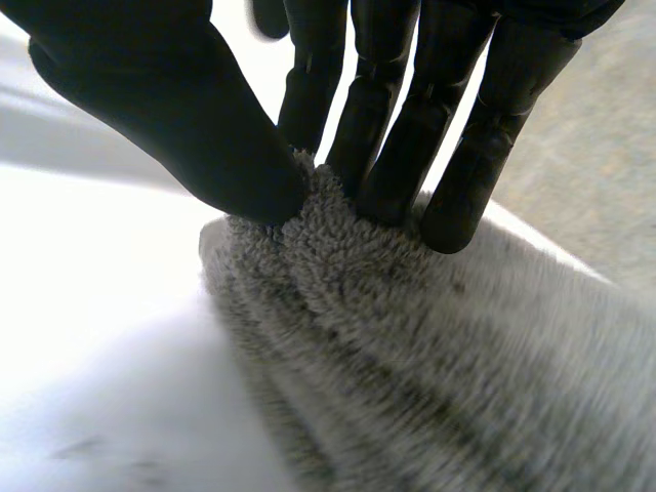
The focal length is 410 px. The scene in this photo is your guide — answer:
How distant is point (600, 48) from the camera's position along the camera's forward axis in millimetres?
996

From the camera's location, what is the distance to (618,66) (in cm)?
94.3
